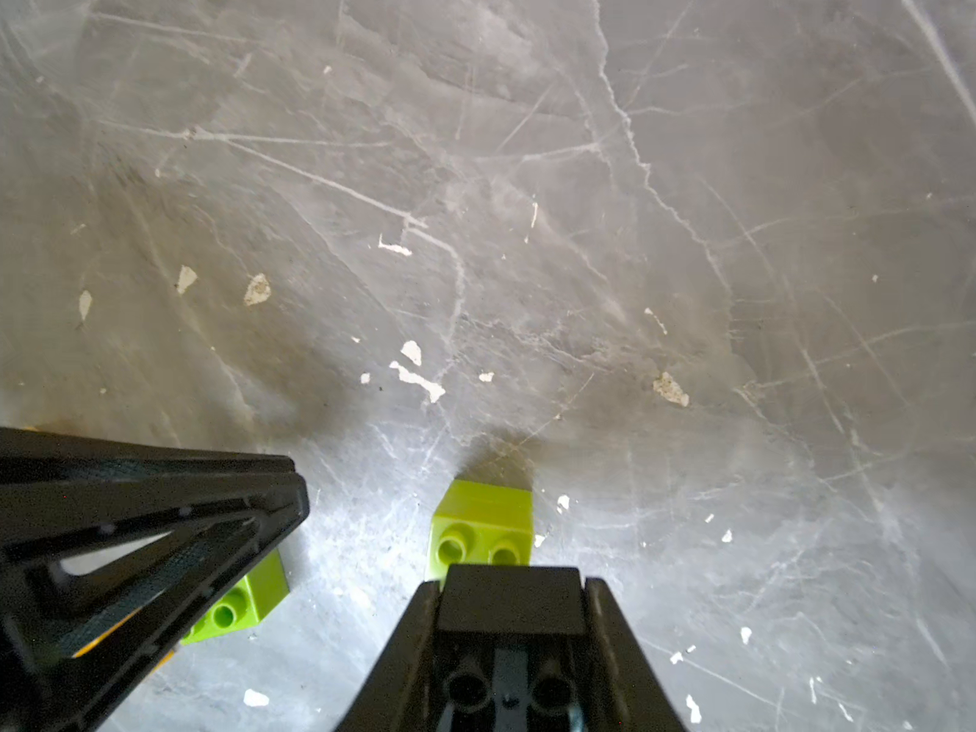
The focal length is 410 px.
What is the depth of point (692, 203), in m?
0.16
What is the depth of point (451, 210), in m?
0.17
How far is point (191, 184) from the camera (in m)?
0.17
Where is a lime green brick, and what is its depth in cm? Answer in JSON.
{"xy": [480, 524], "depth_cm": 12.9}
